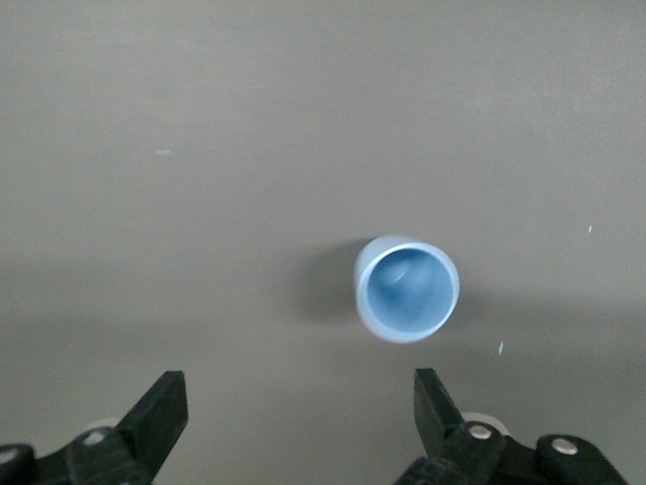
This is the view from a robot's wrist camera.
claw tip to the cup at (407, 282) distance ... 26.1 cm
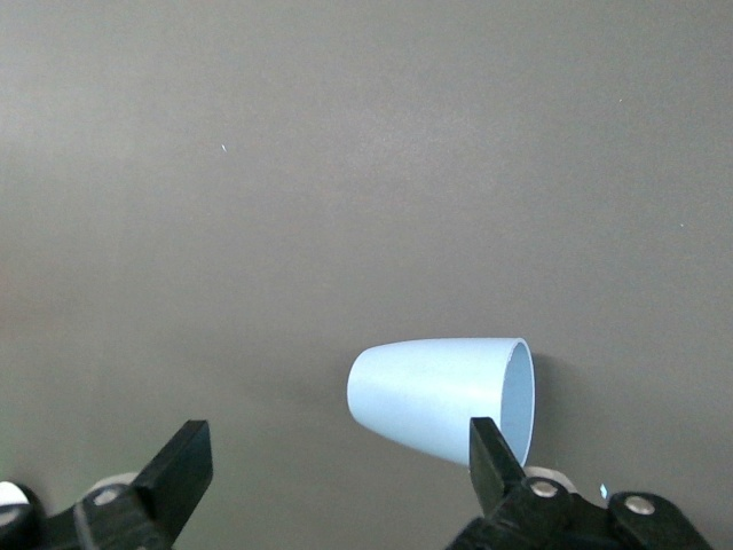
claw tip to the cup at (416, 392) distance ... 10.2 cm
